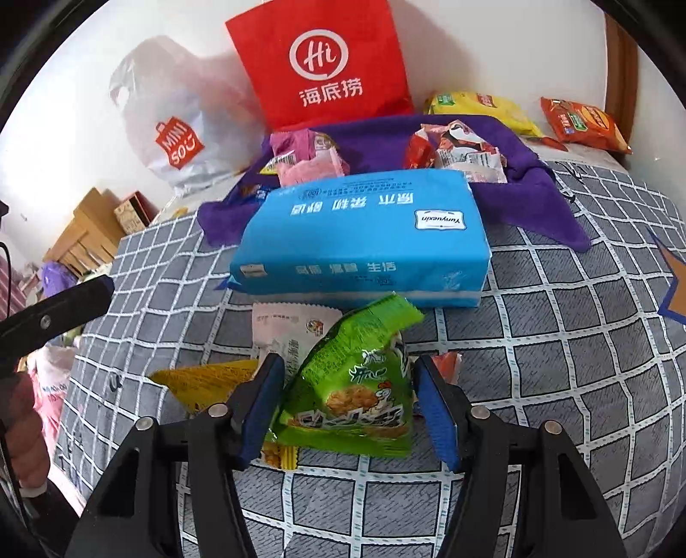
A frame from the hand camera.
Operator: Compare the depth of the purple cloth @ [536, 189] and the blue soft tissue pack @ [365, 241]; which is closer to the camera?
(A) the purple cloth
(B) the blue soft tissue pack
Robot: B
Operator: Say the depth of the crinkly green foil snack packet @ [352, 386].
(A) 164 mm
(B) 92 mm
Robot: B
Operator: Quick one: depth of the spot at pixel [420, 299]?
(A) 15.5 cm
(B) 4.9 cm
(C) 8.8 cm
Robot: A
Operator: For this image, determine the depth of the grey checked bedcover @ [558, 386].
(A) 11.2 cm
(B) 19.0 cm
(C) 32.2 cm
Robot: A
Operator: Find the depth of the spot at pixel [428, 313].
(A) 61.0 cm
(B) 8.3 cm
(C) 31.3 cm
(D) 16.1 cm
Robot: D
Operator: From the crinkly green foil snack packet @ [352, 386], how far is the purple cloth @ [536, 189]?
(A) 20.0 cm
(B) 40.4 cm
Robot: A
